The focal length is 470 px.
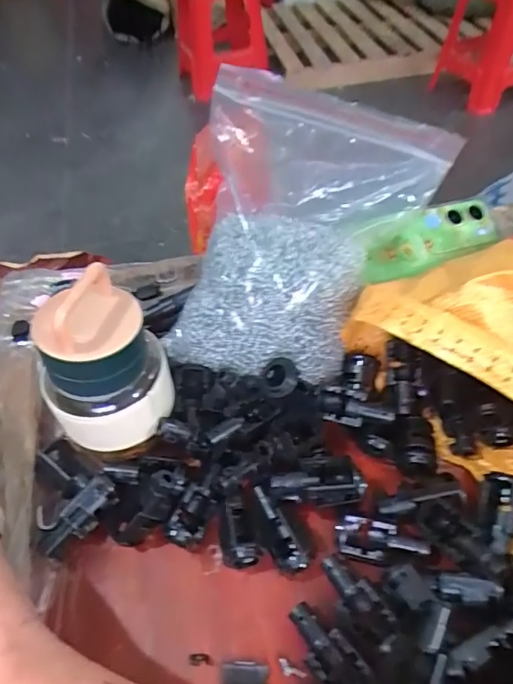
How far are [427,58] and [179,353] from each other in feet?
7.542

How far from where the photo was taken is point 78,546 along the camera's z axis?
297mm

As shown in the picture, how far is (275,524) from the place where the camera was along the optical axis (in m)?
0.292

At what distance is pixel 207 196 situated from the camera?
2.163ft

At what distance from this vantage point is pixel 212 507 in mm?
303

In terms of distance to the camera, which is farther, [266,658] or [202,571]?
[202,571]

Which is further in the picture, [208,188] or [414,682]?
[208,188]

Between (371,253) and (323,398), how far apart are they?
13.6 cm

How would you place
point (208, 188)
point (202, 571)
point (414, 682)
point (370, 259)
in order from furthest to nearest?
point (208, 188) → point (370, 259) → point (202, 571) → point (414, 682)

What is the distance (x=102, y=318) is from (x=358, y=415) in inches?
6.90

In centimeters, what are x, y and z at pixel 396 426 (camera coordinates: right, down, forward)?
(9.5, 5.8, 32.0)

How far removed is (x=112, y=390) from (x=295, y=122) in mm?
205

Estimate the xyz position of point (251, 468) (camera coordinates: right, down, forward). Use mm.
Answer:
(-3, 81, 302)

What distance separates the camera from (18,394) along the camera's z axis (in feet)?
1.155

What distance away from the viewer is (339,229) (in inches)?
13.05

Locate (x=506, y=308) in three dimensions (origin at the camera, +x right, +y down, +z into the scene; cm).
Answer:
(13.6, -1.8, 25.6)

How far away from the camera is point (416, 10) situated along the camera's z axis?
82.78 inches

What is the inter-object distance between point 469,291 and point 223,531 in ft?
0.657

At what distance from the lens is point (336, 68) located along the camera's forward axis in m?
2.342

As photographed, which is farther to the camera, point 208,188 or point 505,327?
point 208,188

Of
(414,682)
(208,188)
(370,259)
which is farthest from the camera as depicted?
(208,188)

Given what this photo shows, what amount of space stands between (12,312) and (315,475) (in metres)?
0.292

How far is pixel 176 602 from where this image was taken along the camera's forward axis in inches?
11.03
